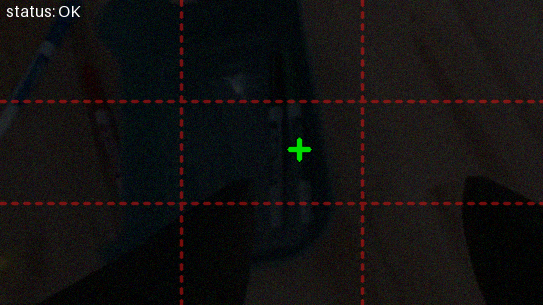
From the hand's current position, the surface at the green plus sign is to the left.
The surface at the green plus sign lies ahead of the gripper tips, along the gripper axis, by 23.8 centimetres.
